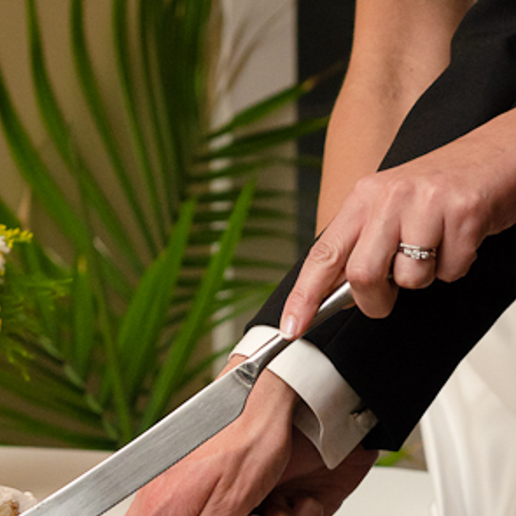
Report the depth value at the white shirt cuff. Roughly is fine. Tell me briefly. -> Roughly 1.2 m from the viewpoint.
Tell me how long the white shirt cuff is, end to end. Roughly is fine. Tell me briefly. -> Best guess, 0.1 m.
